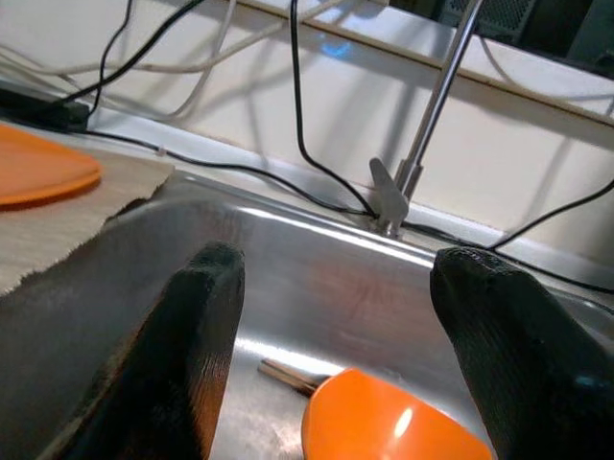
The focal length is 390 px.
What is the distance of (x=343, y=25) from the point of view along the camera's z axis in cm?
43.0

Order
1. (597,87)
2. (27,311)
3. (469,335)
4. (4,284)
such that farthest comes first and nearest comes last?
(597,87)
(27,311)
(4,284)
(469,335)

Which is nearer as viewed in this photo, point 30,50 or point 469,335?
point 469,335

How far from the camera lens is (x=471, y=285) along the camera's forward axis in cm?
8.2

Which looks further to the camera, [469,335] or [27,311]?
[27,311]

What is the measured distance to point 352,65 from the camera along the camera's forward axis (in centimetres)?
47.1

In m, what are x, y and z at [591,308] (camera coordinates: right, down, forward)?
(0.323, 0.095, 0.431)

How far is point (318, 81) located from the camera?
1.572 feet

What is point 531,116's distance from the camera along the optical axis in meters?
0.473

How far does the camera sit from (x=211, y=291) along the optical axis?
7.3 cm

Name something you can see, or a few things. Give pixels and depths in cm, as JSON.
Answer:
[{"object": "sink", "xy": [336, 297], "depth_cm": 44.2}, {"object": "thin utensil handle", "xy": [287, 375], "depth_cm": 43.4}]

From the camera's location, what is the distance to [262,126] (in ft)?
1.641

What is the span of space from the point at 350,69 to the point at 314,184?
0.490 ft

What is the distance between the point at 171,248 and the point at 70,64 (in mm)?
300

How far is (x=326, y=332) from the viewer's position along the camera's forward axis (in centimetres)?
45.1

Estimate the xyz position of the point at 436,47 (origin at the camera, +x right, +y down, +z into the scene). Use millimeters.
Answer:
(147, -200, 430)

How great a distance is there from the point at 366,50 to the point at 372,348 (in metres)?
0.358

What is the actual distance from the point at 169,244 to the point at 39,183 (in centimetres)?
12.4
